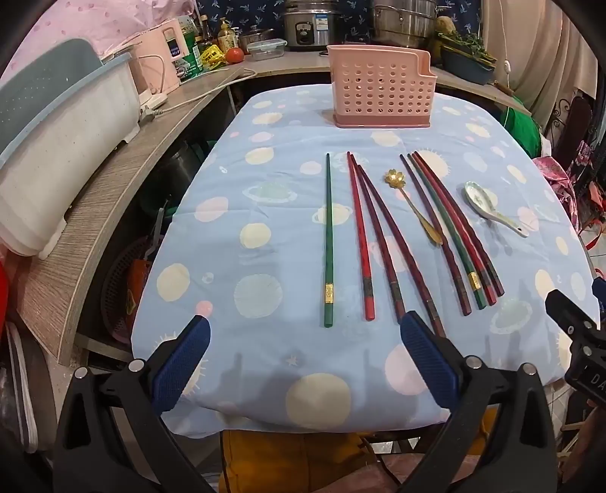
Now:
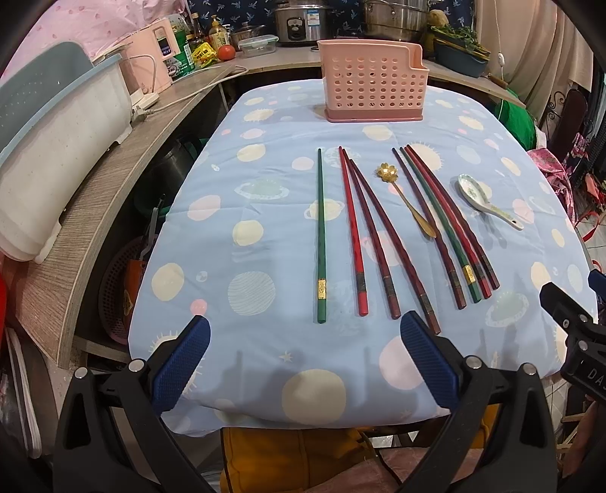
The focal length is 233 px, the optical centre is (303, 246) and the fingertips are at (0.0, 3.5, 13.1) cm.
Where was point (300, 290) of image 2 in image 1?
[306, 294]
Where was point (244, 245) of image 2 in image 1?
[251, 248]
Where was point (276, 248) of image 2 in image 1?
[283, 251]
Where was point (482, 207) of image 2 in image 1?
[488, 214]
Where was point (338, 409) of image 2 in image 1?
[342, 413]
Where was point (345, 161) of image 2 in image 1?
[353, 167]
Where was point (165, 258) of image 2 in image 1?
[170, 258]
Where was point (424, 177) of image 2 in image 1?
[431, 184]
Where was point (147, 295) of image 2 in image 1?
[152, 295]
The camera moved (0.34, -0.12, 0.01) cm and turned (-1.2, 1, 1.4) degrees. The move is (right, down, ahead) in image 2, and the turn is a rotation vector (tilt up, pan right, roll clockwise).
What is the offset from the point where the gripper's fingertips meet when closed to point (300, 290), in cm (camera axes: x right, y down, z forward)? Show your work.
Same point in image 1: (306, 294)
Lens distortion: small
With the camera's turn undone = (306, 294) rotated by (1.2, -1, -1.4) degrees = (303, 289)
Disparity in x = 303 - 300 = 3 px, too small to triangulate
Depth by eye ≈ 21.0 cm
Right of the camera = (x - centre x) · depth / focal length = (300 - 303) · 21.0 / 233 = -0.3 cm
Down from the camera = (y - centre y) · depth / focal length = (290 - 246) · 21.0 / 233 = 4.0 cm
From the fingertips = (right, down, depth) - fingertips = (-0.3, 4.0, 21.0) - (0.0, 3.5, 13.1) = (-0.3, 0.5, 7.9) cm
Between the fingers? no
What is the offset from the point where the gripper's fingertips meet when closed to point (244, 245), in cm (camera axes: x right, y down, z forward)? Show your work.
Same point in image 1: (251, 248)
Lens distortion: small
With the camera's turn undone = (251, 248) rotated by (1.2, -1, -1.4) degrees = (247, 244)
Disparity in x = 247 - 244 = 3 px, too small to triangulate
Depth by eye ≈ 24.3 cm
Right of the camera ≈ -6.3 cm
Down from the camera ≈ 0.0 cm
From the fingertips = (right, down, depth) - fingertips = (-6.3, 0.0, 24.3) - (0.0, 3.5, 13.1) = (-6.3, -3.5, 11.2) cm
Between the fingers? no
